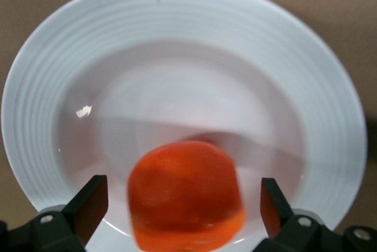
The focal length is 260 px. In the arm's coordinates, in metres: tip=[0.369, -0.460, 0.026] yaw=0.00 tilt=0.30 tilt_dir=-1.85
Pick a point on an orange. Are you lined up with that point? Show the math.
Orange: pixel (185, 195)
Spot straight below the gripper: (184, 191)
Gap right in the picture ≈ 0.005 m
Gap up in the picture ≈ 0.020 m
Picture right, in the arm's axes = (cos(yaw), sin(yaw)) = (cos(0.00), sin(0.00)) = (1.000, 0.000)
Picture up, in the arm's axes = (-sin(yaw), cos(yaw)) = (0.000, 1.000)
Move = gap right × picture right + gap up × picture up = 0.005 × (1.000, 0.000) + 0.020 × (0.000, 1.000) = (0.005, 0.020) m
Goal = tip + move = (0.369, -0.460) + (0.005, 0.020) = (0.374, -0.440) m
Distance to move = √(0.005² + 0.020²) = 0.021 m
Lined up (within 0.02 m)? 0.021 ≥ 0.02, so no
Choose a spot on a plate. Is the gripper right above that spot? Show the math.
Plate: pixel (185, 3)
Spot straight below the gripper: (184, 191)
Gap right in the picture ≈ 0.006 m
Gap up in the picture ≈ 0.112 m
Picture right, in the arm's axes = (cos(yaw), sin(yaw)) = (cos(0.00), sin(0.00)) = (1.000, 0.000)
Picture up, in the arm's axes = (-sin(yaw), cos(yaw)) = (0.000, 1.000)
Move = gap right × picture right + gap up × picture up = 0.006 × (1.000, 0.000) + 0.112 × (0.000, 1.000) = (0.006, 0.112) m
Goal = tip + move = (0.369, -0.460) + (0.006, 0.112) = (0.375, -0.348) m
Distance to move = √(0.006² + 0.112²) = 0.112 m
Lined up (within 0.02 m)? 0.112 ≥ 0.02, so no
